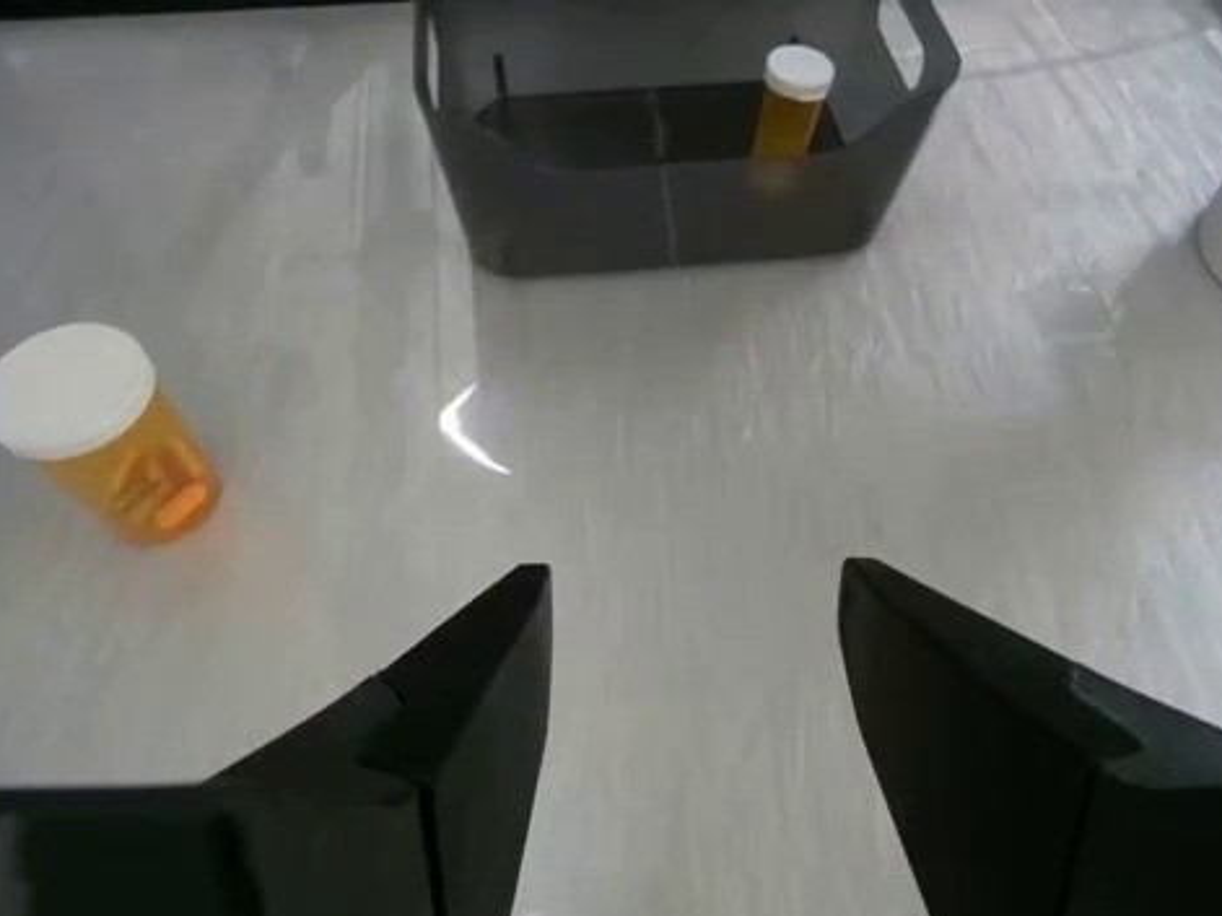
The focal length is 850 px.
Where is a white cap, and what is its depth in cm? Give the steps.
Position in the image: (63, 393)
Opposite edges: (10, 447), (124, 333)
Size in the image = sqrt((124 - 10)^2 + (447 - 333)^2) = 161 px
Physical size: about 4.3 cm
Distance from the camera = focal length * physical size / size in the image = 850 * 4.3 / 161 = 22.7 cm
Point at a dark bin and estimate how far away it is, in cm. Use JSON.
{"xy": [590, 94], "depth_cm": 40.4}
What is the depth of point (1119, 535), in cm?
28.5
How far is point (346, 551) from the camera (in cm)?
28.3
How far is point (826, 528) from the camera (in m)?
0.288
